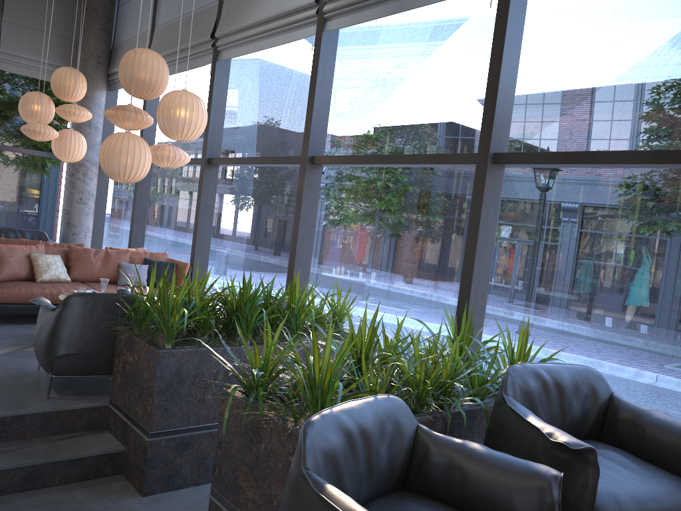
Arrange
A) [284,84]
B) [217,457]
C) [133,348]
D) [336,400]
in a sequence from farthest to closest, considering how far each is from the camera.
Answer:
[284,84] > [133,348] > [217,457] > [336,400]

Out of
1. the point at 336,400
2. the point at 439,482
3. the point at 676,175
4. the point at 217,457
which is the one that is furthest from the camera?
the point at 676,175

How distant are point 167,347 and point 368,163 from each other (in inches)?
91.1

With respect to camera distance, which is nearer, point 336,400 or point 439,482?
point 439,482

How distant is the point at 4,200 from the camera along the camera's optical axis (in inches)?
671

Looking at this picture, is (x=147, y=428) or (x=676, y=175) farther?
(x=147, y=428)

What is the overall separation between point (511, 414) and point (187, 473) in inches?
83.0

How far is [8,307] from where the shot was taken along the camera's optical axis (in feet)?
19.5

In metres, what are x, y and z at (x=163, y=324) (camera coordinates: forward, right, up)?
(3.67, -1.10, -0.43)

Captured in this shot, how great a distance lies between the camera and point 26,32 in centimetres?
942

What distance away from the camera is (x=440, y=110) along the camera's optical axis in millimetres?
4615

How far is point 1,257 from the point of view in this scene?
243 inches

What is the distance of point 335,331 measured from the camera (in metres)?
4.70

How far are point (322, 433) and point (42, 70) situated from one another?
9.67 meters

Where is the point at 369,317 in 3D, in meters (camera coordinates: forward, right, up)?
(5.08, 0.25, -0.53)

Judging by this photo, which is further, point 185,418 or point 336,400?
point 185,418

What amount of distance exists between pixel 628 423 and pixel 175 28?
7.36 meters

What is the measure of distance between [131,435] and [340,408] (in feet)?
6.95

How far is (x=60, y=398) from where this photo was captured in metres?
4.06

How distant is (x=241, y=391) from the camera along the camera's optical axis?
2949 mm

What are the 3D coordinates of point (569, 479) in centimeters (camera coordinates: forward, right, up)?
(242, 94, -92)

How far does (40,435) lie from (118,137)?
2.73 m

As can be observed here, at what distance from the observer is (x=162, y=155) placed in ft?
19.0
